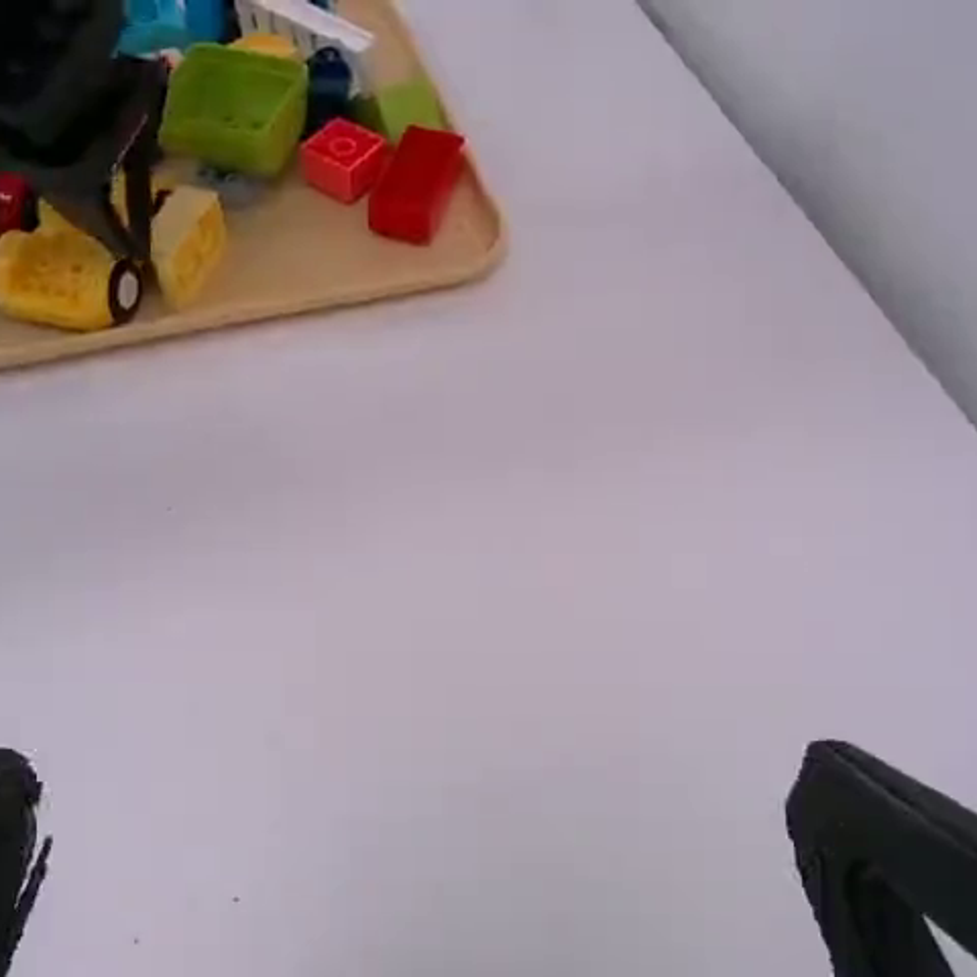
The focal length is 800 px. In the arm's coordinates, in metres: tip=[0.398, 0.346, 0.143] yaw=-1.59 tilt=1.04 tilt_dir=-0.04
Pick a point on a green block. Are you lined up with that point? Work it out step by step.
Green block: at (237, 102)
Spot straight below the gripper: (403, 935)
Gap right in the picture ≈ -0.085 m
Gap up in the picture ≈ 0.368 m
Picture right, in the arm's axes = (cos(yaw), sin(yaw)) = (cos(-1.59), sin(-1.59)) = (-0.019, -1.000)
Picture up, in the arm's axes = (-sin(yaw), cos(yaw)) = (1.000, -0.019)
Move = gap right × picture right + gap up × picture up = -0.085 × (-0.019, -1.000) + 0.368 × (1.000, -0.019) = (0.370, 0.078) m
Target = tip + move = (0.398, 0.346) + (0.370, 0.078) = (0.768, 0.424) m
Distance to move = √(0.370² + 0.078²) = 0.378 m
Lined up (within 0.02 m)? 0.378 ≥ 0.02, so no
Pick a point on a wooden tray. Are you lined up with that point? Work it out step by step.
Wooden tray: at (304, 253)
Spot straight below the gripper: (403, 935)
Gap right in the picture ≈ -0.049 m
Gap up in the picture ≈ 0.297 m
Picture right, in the arm's axes = (cos(yaw), sin(yaw)) = (cos(-1.59), sin(-1.59)) = (-0.019, -1.000)
Picture up, in the arm's axes = (-sin(yaw), cos(yaw)) = (1.000, -0.019)
Move = gap right × picture right + gap up × picture up = -0.049 × (-0.019, -1.000) + 0.297 × (1.000, -0.019) = (0.298, 0.043) m
Target = tip + move = (0.398, 0.346) + (0.298, 0.043) = (0.696, 0.389) m
Distance to move = √(0.298² + 0.043²) = 0.301 m
Lined up (within 0.02 m)? 0.301 ≥ 0.02, so no
